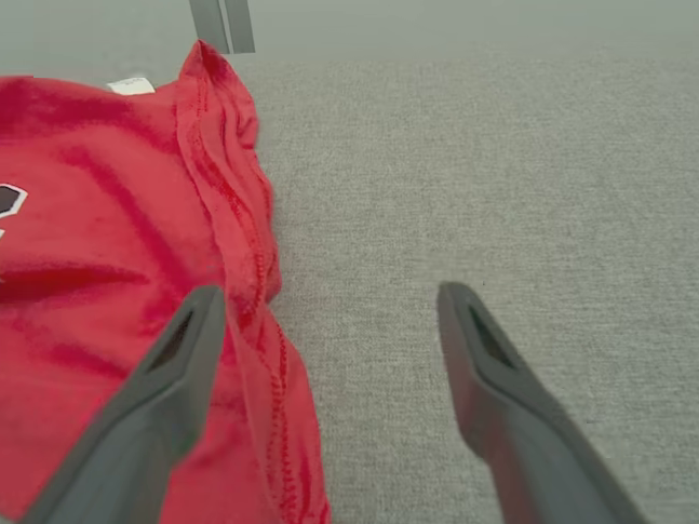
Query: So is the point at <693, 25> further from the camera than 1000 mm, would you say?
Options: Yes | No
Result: No
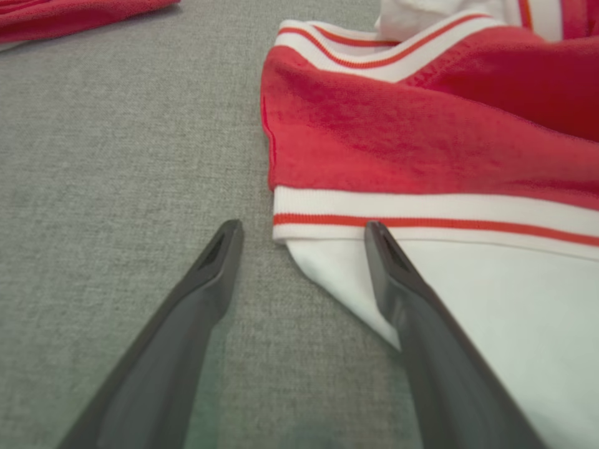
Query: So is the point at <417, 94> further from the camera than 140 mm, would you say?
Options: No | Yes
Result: No
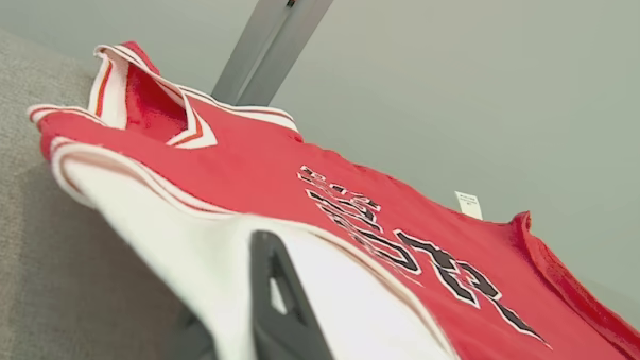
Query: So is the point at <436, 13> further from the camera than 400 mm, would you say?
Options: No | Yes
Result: Yes
